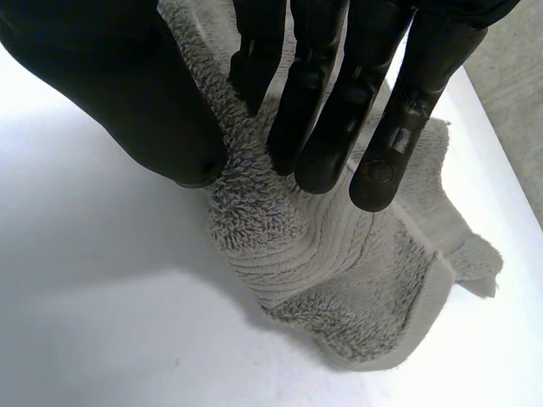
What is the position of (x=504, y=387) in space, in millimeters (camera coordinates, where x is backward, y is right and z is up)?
(-282, 190, -150)

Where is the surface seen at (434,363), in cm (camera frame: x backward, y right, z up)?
(-23.5, 11.1, -10.9)

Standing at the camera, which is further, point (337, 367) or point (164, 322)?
point (337, 367)

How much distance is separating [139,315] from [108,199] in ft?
0.155

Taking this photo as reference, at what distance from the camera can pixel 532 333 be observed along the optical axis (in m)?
0.364

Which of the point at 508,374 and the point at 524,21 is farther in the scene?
the point at 524,21

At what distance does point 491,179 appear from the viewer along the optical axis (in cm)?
47.6

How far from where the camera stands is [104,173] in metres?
0.139

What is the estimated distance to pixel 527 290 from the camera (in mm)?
403

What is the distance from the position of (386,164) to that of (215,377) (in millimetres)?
106

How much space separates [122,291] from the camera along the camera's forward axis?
128 mm

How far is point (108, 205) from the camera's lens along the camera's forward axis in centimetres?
13.6

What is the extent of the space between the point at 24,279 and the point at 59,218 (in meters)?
0.023

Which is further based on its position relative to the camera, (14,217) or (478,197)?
(478,197)

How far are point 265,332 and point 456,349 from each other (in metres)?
0.178

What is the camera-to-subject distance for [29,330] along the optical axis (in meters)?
0.107

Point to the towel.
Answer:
(340, 274)

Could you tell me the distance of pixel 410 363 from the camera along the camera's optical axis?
219mm
